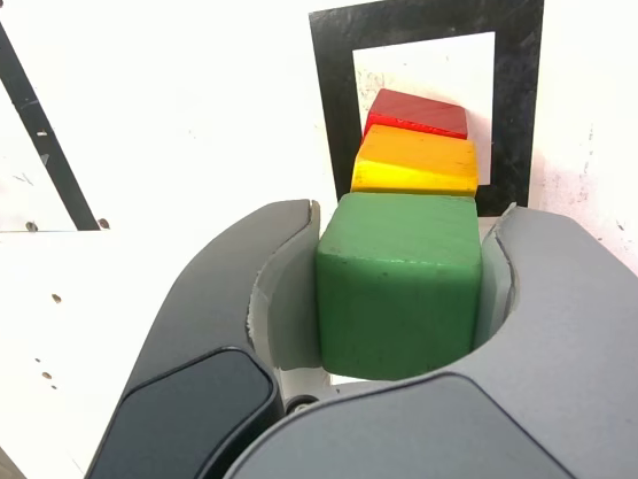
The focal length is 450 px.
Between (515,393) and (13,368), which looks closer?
(515,393)

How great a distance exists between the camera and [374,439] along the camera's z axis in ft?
0.18

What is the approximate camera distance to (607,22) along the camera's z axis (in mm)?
178

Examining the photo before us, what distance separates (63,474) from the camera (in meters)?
0.54

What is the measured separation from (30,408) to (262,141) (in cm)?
42.6

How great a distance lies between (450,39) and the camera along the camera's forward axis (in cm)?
19.5

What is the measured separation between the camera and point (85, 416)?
0.45 metres

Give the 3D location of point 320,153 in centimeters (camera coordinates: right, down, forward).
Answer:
(0.1, -4.5, 23.7)

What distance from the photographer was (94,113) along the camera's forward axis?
0.26m

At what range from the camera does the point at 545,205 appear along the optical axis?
0.22m

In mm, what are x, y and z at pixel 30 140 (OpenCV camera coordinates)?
(-181, -62, 280)

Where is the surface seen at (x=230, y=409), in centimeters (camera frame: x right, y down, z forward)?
(-1.3, 2.5, 6.4)

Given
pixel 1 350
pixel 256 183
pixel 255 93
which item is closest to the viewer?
pixel 255 93

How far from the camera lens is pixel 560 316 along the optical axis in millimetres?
70

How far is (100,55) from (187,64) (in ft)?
0.17

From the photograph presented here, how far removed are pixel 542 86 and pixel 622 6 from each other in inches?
1.49

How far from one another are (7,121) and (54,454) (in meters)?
0.42

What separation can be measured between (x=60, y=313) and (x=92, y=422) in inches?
5.97

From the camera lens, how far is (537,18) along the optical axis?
0.18m

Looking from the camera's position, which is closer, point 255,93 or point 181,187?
point 255,93

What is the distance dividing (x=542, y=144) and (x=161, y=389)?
200mm

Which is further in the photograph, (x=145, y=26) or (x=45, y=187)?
(x=45, y=187)

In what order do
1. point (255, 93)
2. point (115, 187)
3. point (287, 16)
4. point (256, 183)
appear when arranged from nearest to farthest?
point (287, 16) < point (255, 93) < point (256, 183) < point (115, 187)
